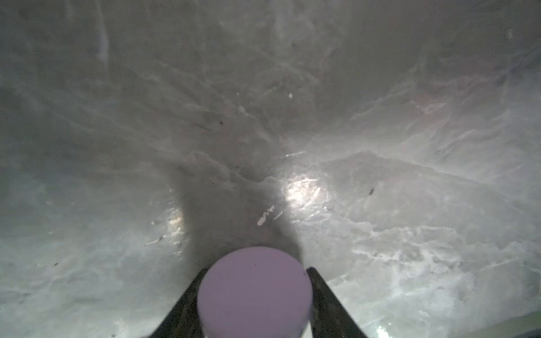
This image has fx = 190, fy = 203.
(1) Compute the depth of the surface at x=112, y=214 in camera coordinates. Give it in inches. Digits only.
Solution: 3.2
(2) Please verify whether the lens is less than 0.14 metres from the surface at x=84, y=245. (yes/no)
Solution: Yes.
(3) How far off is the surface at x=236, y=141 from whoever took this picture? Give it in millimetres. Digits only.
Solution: 80
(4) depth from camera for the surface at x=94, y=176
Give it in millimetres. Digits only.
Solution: 77
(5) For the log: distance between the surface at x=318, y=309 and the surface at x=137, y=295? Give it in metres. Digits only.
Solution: 0.085
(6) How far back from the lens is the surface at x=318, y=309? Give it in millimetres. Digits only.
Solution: 75
